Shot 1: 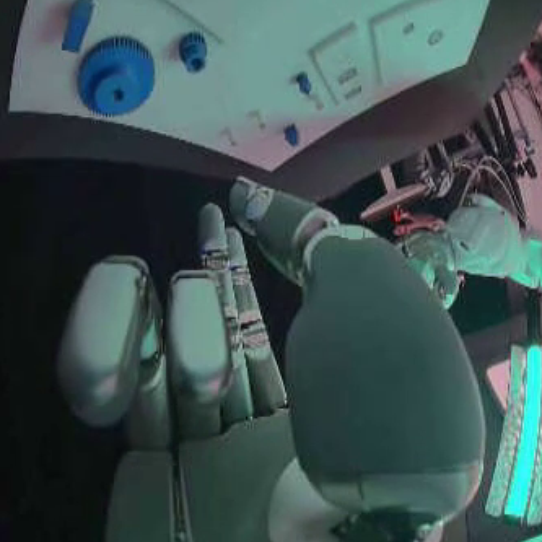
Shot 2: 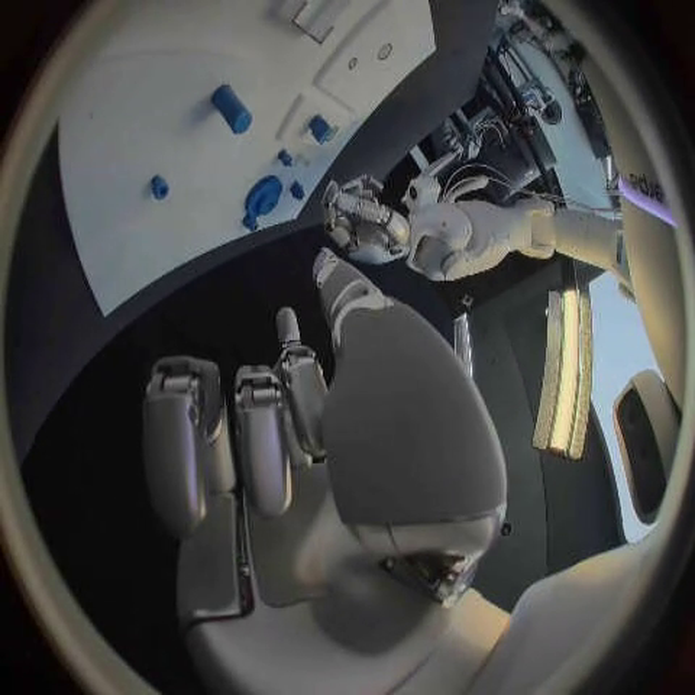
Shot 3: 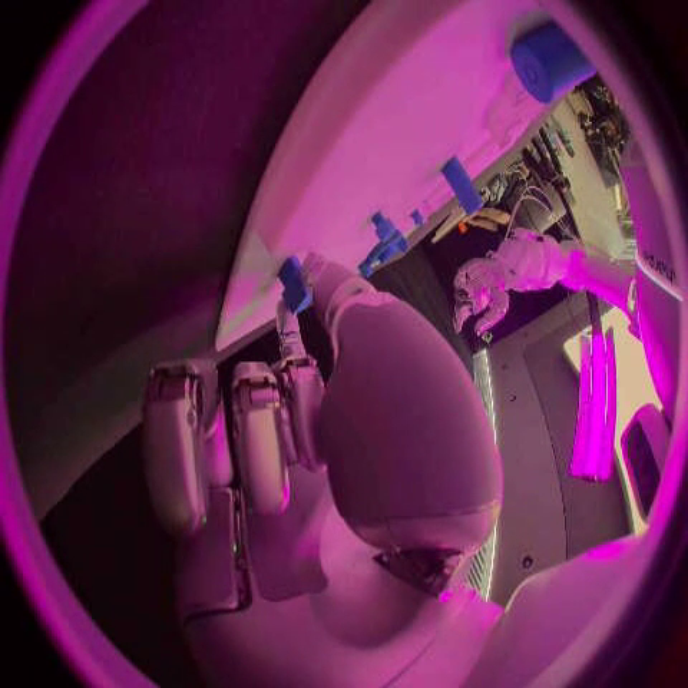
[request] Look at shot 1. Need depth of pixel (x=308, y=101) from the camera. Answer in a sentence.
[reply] In camera coordinates, pixel (x=308, y=101) has a depth of 9.9 in.
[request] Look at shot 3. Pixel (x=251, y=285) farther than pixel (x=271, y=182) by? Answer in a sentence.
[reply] The distance from the camera to pixel (x=251, y=285) exceeds that to pixel (x=271, y=182) by 2.1 in.
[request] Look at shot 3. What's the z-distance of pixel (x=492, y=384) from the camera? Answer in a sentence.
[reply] Pixel (x=492, y=384) appears at a camera distance of 69.8 in.
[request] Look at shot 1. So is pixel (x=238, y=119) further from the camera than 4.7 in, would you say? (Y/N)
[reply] Y
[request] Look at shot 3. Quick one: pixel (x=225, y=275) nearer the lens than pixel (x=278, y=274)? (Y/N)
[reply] Y
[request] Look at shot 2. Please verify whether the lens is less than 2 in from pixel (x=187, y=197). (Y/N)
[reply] N
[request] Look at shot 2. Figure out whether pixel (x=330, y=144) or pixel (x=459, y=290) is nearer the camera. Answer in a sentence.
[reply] Of pixel (x=330, y=144) and pixel (x=459, y=290), the one nearer the lens is pixel (x=330, y=144).
